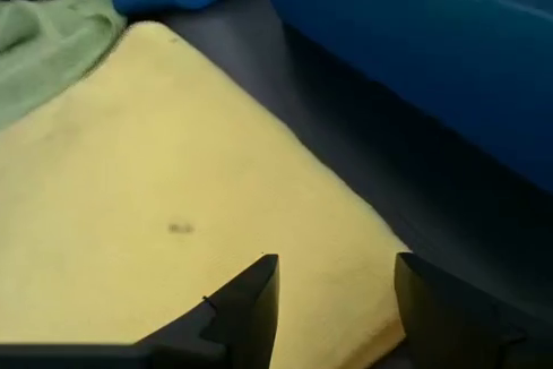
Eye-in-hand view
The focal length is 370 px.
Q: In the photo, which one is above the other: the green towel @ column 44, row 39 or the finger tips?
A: the green towel @ column 44, row 39
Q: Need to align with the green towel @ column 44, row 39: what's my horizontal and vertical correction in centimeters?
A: left: 26.1cm, then up: 8.4cm
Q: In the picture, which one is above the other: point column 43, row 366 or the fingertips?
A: the fingertips
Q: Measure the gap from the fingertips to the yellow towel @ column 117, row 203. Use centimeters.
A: roughly 13.6cm
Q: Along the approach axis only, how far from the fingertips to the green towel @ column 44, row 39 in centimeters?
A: roughly 29.4cm
